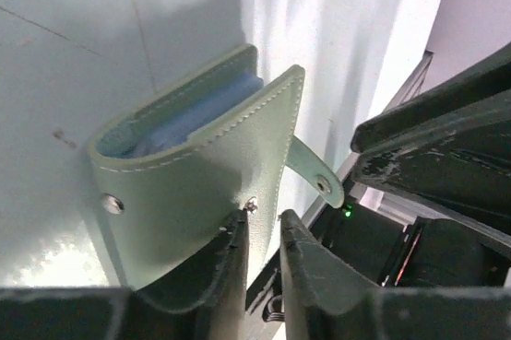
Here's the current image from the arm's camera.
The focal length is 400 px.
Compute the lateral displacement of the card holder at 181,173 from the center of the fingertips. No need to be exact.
Left: 2 cm.
